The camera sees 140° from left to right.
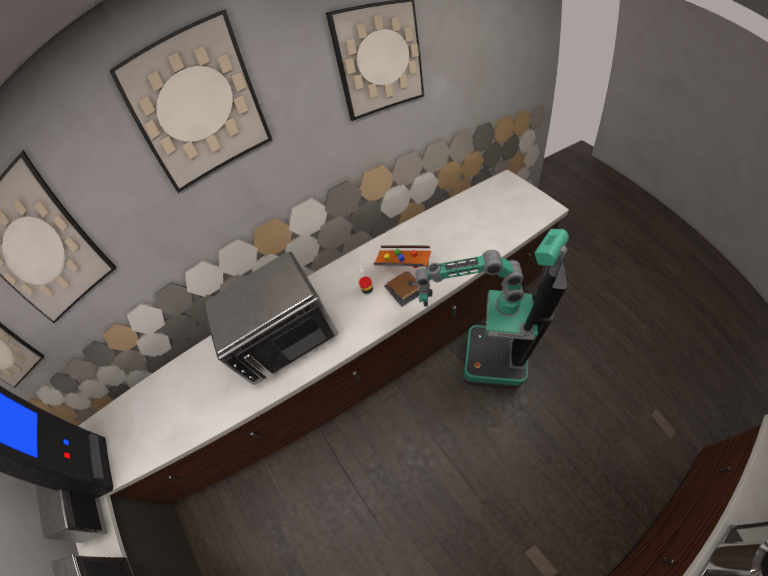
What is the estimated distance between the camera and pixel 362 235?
8.570ft

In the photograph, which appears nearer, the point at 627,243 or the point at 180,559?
the point at 180,559

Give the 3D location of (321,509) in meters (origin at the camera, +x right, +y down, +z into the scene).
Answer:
(-0.498, 1.766, 2.039)

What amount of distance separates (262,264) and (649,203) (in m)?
5.229

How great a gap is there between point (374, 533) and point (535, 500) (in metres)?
1.265

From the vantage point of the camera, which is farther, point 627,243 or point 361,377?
point 627,243

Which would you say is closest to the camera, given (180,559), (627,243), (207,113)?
(207,113)

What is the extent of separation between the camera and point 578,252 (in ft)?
10.297

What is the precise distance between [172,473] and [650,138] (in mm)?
6737

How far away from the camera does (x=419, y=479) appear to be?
2.110 metres

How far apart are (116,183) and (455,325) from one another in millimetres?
2584

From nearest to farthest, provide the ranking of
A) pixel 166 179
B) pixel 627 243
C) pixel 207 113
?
pixel 207 113 < pixel 166 179 < pixel 627 243

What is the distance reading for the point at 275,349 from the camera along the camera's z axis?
1.620 m

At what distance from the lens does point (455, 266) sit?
1.558 metres

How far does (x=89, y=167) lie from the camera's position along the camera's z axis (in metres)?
1.069

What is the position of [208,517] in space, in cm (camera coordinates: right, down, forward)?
(-159.4, 208.5, 199.9)

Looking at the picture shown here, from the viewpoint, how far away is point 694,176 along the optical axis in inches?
106.27

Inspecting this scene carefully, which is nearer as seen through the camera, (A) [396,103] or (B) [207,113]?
(B) [207,113]

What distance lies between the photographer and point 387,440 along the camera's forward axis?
2334mm

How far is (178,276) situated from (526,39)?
3.470 metres

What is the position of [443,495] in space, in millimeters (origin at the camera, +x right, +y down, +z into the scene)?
(454, 1583, 2005)

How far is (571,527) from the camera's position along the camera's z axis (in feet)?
5.336

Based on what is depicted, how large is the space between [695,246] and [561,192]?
2.292 m
